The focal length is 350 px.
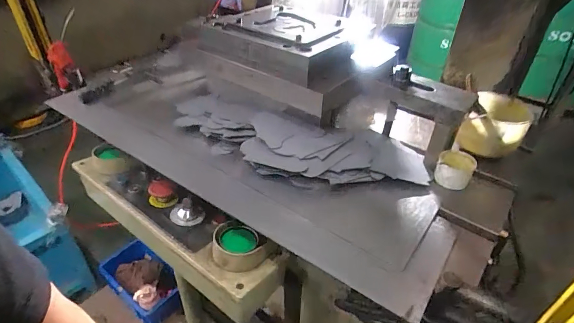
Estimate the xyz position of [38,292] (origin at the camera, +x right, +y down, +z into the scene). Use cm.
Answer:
(-18.3, 9.6, 25.2)

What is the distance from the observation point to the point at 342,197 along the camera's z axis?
656 millimetres

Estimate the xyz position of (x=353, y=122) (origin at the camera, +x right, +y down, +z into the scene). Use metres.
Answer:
(0.158, -0.092, 0.834)

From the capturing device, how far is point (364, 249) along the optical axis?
1.861 ft

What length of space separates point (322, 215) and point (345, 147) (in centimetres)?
16.8

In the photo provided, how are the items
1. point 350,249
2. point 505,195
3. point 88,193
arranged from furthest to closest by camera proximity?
point 88,193
point 505,195
point 350,249

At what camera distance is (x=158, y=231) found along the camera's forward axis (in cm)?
66.1

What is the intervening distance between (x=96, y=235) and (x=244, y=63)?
1187 millimetres

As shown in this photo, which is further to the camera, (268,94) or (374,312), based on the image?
(268,94)

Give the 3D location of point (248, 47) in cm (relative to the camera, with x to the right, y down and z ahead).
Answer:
(-8.6, -25.6, 78.3)

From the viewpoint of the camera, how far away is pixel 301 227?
23.40 inches

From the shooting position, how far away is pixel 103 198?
817 mm

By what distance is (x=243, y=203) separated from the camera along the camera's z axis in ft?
2.075

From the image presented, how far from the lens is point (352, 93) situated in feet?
2.564

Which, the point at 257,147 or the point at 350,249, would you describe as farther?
the point at 257,147

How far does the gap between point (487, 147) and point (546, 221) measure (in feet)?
4.649

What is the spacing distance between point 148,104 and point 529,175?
1.883 metres

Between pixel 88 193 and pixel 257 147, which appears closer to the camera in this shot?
pixel 257 147

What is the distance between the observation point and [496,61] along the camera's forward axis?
93.5cm

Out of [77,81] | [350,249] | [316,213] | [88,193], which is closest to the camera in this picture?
[350,249]

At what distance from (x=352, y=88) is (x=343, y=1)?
5.260ft

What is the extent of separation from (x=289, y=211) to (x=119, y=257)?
105.7 centimetres

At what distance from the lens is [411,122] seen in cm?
92.3
